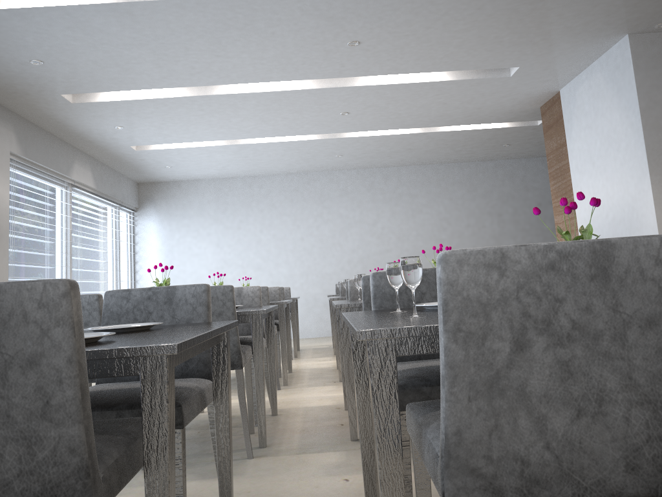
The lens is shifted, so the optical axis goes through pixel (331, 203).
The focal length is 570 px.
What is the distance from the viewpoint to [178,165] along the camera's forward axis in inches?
306

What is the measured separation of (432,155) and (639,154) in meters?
4.01

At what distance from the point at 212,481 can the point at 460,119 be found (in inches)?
201

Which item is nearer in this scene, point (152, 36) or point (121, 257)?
point (152, 36)

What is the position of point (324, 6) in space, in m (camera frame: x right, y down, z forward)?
(-0.04, -1.26, 3.68)

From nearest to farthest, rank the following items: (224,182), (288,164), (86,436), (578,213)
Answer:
(86,436) → (578,213) → (288,164) → (224,182)

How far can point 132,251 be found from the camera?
861cm

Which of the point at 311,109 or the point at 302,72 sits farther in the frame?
the point at 311,109

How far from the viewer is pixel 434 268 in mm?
2022

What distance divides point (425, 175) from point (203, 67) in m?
5.06

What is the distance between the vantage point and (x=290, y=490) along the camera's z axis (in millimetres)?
2069

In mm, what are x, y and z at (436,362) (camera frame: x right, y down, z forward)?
(329, 493, 1777)

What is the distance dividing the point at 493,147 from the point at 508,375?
7510mm

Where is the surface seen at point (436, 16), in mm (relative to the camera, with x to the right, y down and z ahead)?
(726, -1282, 3924)

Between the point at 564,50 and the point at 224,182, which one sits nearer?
the point at 564,50

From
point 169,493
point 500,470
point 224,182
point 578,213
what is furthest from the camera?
point 224,182

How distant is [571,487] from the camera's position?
84cm

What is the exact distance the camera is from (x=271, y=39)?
161 inches

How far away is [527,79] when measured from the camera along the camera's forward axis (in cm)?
532

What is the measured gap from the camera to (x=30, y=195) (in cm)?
577

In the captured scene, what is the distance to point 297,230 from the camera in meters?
8.72

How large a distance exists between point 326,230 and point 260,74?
14.1 feet

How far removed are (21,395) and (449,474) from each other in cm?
68
